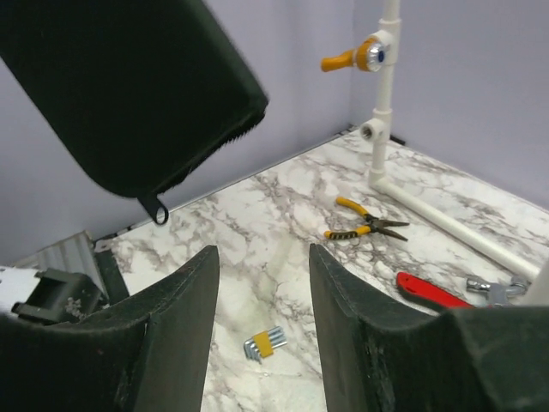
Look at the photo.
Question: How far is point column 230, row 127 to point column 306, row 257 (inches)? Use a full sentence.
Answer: In the real scene, point column 230, row 127 and point column 306, row 257 are separated by 19.7 inches, point to point.

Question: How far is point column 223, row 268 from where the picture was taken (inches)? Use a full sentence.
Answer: From where the picture was taken, point column 223, row 268 is about 23.3 inches away.

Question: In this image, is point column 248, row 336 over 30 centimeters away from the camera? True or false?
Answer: True

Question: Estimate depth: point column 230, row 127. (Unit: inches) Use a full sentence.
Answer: From the lens, point column 230, row 127 is about 4.5 inches away.

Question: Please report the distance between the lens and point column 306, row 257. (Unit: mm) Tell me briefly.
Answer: The depth of point column 306, row 257 is 595 millimeters.

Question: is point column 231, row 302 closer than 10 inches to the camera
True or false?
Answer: False

